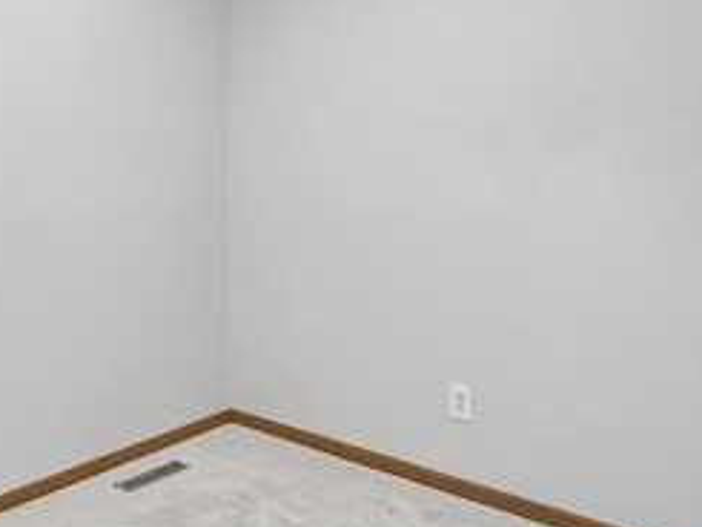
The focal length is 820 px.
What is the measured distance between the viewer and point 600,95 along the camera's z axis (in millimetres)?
2704

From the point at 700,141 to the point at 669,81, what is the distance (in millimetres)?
189

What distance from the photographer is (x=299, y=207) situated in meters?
3.34

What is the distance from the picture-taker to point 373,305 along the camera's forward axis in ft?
10.5

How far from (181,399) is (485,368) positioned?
1.20 meters

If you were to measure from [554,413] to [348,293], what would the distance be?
80 centimetres

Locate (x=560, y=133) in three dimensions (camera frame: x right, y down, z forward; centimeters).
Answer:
(61, -42, 278)

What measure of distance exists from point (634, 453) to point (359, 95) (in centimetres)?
144

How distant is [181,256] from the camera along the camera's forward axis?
333 cm

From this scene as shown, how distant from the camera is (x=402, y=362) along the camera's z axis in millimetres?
3171

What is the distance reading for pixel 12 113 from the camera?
99.9 inches

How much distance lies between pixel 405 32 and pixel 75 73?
3.89 feet

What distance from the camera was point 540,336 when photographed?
2.89 metres

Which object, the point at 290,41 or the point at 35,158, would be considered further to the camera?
the point at 290,41

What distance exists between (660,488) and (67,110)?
2.17 m

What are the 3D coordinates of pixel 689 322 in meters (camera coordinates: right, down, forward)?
(0.90, 0.14, 2.66)

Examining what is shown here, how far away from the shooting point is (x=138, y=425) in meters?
3.20

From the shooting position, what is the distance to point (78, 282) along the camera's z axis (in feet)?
9.39

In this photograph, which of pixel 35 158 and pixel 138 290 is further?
pixel 138 290

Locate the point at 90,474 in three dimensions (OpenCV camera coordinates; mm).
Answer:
(-955, 766, 2963)
